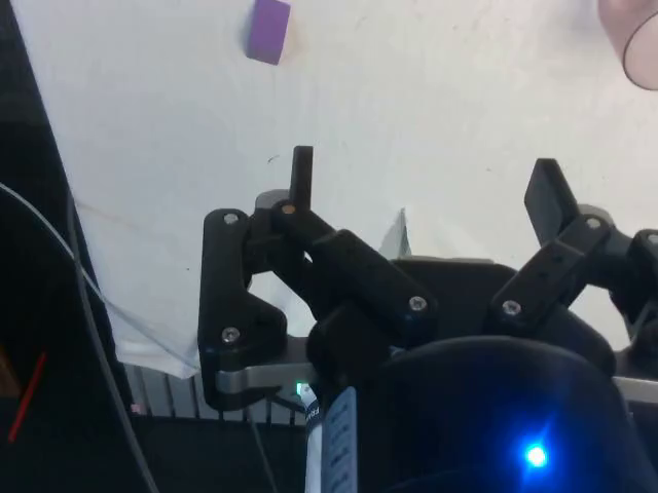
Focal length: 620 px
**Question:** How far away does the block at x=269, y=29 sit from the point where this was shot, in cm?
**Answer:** I'd say 52.9 cm.

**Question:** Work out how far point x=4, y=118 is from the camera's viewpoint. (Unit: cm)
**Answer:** Approximately 147.8 cm.

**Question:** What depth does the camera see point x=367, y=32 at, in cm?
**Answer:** 54.7 cm.

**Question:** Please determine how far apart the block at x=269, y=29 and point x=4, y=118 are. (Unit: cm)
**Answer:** ~119.5 cm

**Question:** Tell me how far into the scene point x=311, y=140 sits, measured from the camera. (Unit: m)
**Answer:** I'd estimate 0.631 m.

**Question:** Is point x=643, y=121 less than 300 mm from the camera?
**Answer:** no

